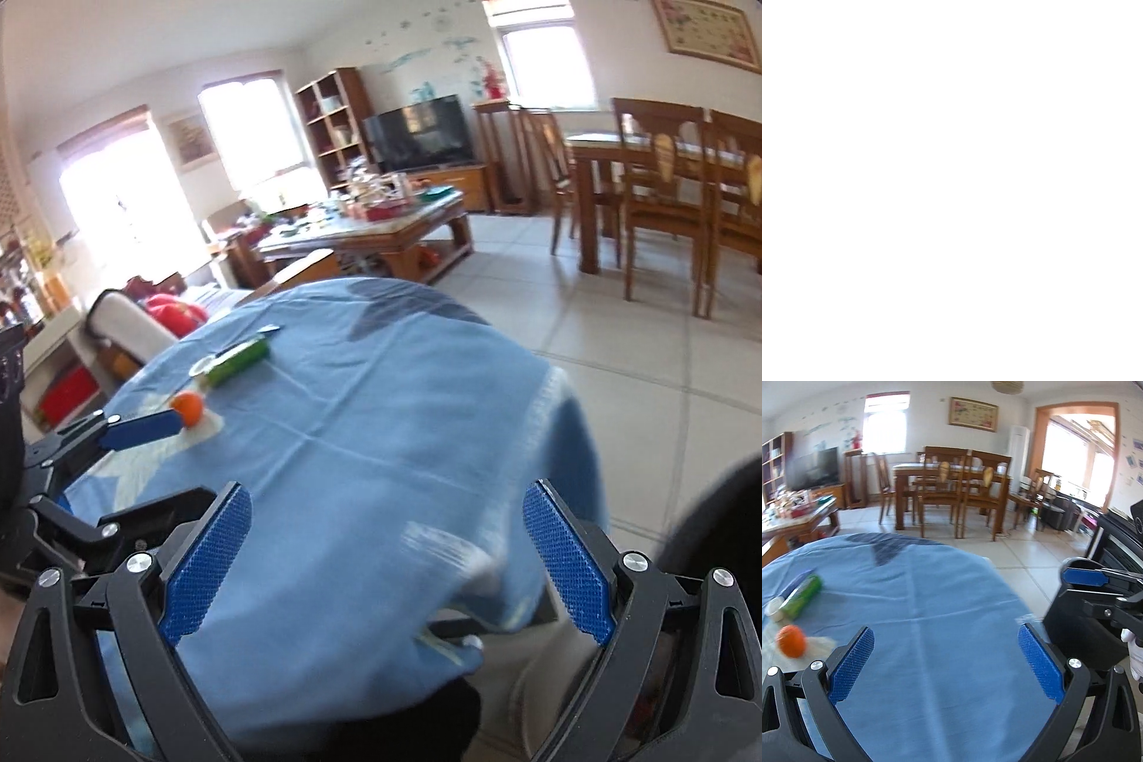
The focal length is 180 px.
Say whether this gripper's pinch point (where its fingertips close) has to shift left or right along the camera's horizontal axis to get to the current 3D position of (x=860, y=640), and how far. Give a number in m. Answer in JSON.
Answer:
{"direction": "left", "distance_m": 0.048}

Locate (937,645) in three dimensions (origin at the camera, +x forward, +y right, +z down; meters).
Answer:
(0.179, -0.016, 0.078)

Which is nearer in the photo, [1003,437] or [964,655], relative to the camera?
[964,655]

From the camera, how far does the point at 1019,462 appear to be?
3083 millimetres

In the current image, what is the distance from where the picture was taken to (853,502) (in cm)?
285.5

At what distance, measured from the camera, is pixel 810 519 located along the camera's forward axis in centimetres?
126.8

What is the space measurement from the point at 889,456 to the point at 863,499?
1.025m

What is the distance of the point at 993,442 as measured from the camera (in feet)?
9.877

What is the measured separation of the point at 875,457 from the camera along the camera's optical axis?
5.715 feet

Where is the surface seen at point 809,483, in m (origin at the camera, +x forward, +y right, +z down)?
(2.413, -2.802, -1.783)

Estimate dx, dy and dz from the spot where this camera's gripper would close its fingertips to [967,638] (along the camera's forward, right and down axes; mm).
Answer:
(60, 21, 34)

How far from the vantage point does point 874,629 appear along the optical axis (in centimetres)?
18.6

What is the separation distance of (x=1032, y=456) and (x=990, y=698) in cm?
428.9

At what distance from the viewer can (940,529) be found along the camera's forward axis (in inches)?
88.89

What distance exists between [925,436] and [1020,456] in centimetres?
194.8

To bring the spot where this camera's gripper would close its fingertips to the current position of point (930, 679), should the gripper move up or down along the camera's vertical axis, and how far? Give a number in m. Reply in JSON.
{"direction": "down", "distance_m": 0.062}

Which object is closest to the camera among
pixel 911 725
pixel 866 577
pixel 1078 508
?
pixel 911 725

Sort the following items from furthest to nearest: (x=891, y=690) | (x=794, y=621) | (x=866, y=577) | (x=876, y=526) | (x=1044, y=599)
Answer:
(x=876, y=526) > (x=1044, y=599) > (x=866, y=577) > (x=794, y=621) > (x=891, y=690)

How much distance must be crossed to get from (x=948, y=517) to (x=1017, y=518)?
1071 mm

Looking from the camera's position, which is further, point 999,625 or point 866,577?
point 866,577

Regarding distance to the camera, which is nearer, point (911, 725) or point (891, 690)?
point (911, 725)

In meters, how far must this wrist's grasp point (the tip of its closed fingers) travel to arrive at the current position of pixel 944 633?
0.070

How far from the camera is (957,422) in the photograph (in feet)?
8.784

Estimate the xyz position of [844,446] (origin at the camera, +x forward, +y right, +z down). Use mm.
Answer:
(2454, -2099, -2513)

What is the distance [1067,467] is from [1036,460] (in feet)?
3.390

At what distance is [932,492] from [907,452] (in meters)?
1.899

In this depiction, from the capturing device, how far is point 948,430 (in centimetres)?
278.2
